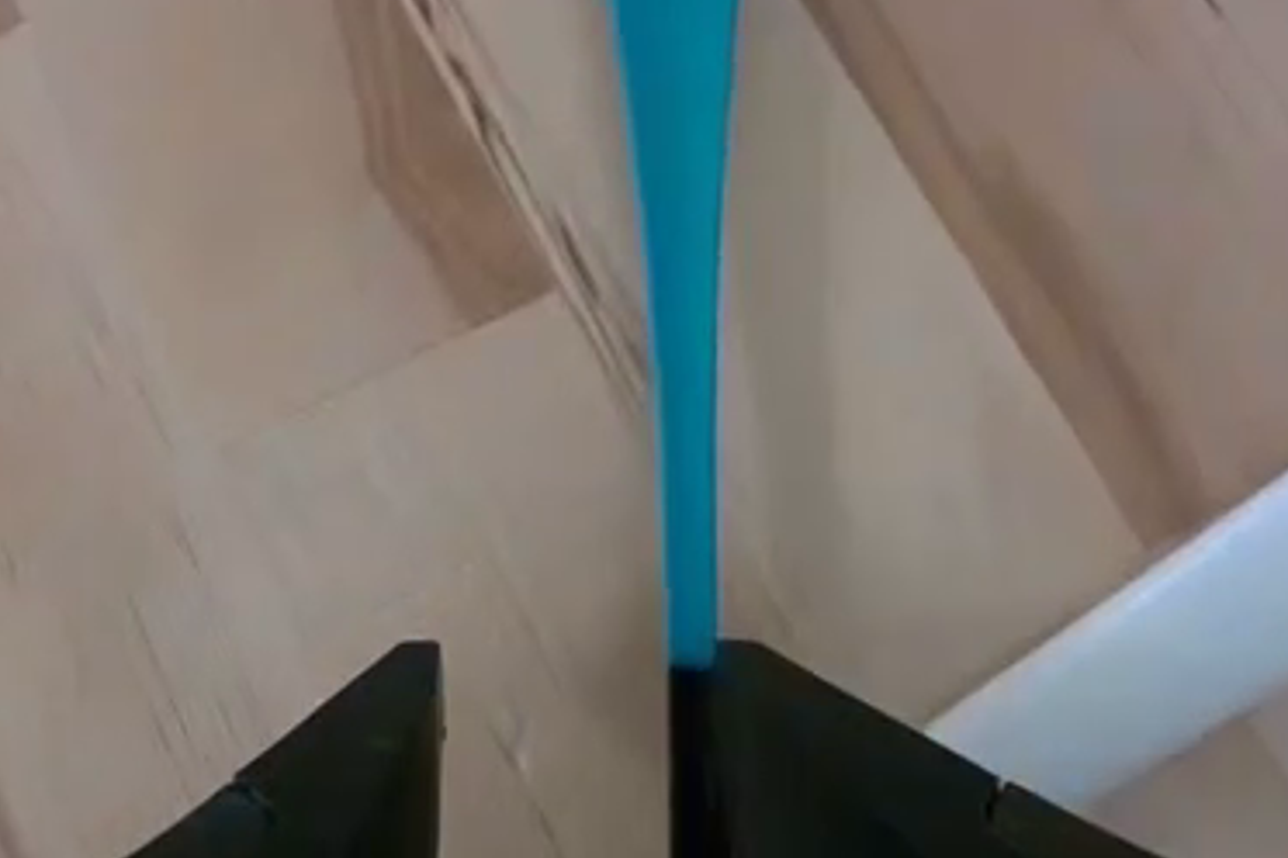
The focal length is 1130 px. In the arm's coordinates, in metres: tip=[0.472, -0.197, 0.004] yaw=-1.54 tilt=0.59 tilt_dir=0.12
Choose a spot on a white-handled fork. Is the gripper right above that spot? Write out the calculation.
White-handled fork: pixel (1230, 593)
Going straight down, the gripper lands at: (591, 697)
Offset right in the picture ~ 0.061 m
Offset up in the picture ~ 0.010 m
Picture right, in the arm's axes = (cos(yaw), sin(yaw)) = (cos(-1.54), sin(-1.54)) = (0.031, -1.000)
Picture up, in the arm's axes = (-sin(yaw), cos(yaw)) = (1.000, 0.031)
Move = offset right * picture right + offset up * picture up = 0.061 * (0.031, -1.000) + 0.010 * (1.000, 0.031) = (0.012, -0.061) m
New position = tip + move = (0.472, -0.197) + (0.012, -0.061) = (0.484, -0.258) m
Length of the move = sqrt(0.012**2 + (-0.061)**2) = 0.062 m
Lined up (within 0.02 m)? 0.062 >= 0.02, so no
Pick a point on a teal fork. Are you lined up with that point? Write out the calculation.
Teal fork: pixel (683, 320)
Going straight down, the gripper lands at: (591, 697)
Offset right in the picture ~ 0.010 m
Offset up in the picture ~ 0.039 m
Picture right, in the arm's axes = (cos(yaw), sin(yaw)) = (cos(-1.54), sin(-1.54)) = (0.031, -1.000)
Picture up, in the arm's axes = (-sin(yaw), cos(yaw)) = (1.000, 0.031)
Move = offset right * picture right + offset up * picture up = 0.010 * (0.031, -1.000) + 0.039 * (1.000, 0.031) = (0.039, -0.009) m
New position = tip + move = (0.472, -0.197) + (0.039, -0.009) = (0.511, -0.206) m
Length of the move = sqrt(0.039**2 + (-0.009)**2) = 0.040 m
Lined up (within 0.02 m)? 0.040 >= 0.02, so no
